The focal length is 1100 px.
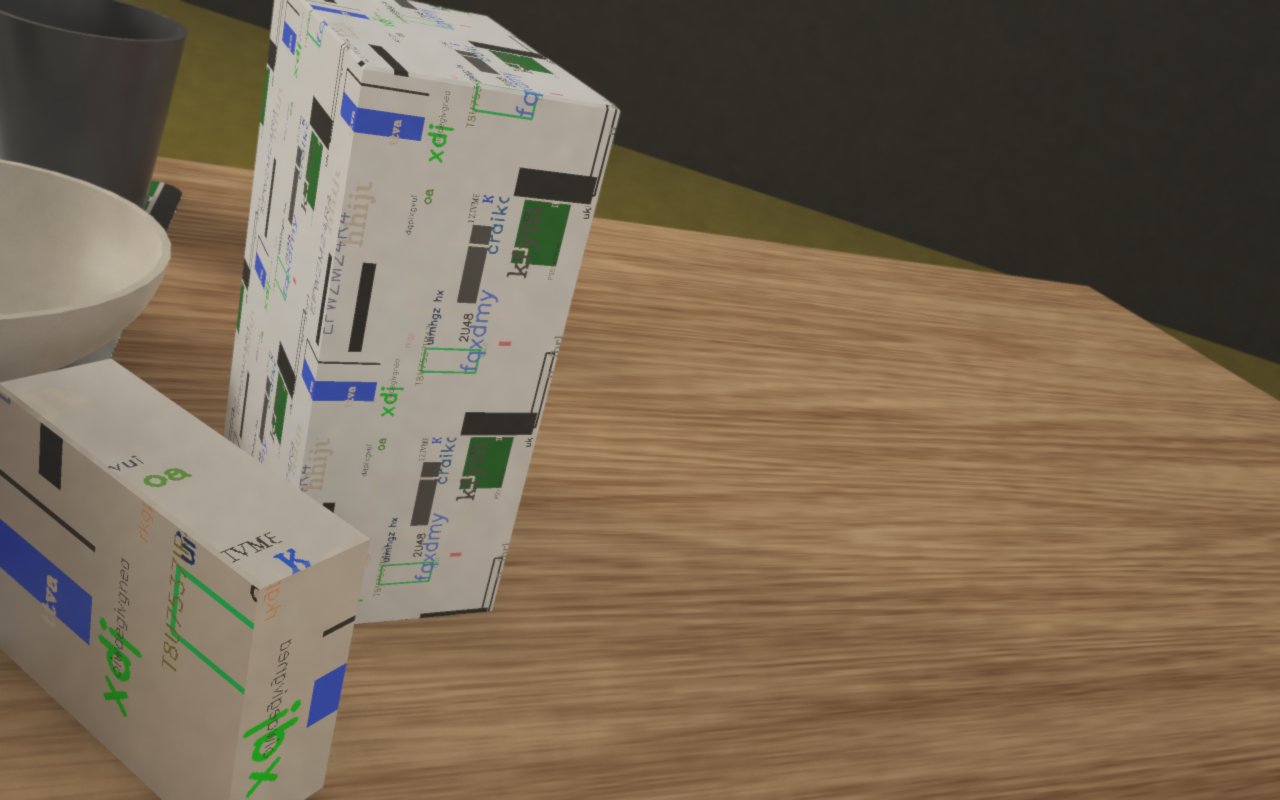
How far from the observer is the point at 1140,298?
341.2cm

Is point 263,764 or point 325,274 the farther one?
point 325,274

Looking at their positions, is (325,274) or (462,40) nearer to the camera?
(325,274)

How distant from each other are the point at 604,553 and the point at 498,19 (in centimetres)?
348.7

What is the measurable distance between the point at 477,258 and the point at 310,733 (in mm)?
117

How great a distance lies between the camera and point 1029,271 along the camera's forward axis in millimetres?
3464

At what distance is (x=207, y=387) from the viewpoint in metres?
0.406

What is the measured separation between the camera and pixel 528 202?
0.885 feet

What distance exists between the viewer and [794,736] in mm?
320

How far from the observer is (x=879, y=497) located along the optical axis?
47.1 centimetres

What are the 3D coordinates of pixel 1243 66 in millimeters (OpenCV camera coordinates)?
(1706, -943, 3116)

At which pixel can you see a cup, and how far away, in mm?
(87,89), 466 mm

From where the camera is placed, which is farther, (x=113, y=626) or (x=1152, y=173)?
(x=1152, y=173)

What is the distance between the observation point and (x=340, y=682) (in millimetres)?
244

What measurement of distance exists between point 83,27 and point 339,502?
1.176 feet

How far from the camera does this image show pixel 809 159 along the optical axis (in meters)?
3.505

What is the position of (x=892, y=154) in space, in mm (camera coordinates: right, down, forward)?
(787, -765, 3437)

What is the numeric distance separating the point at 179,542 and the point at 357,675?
3.63 inches
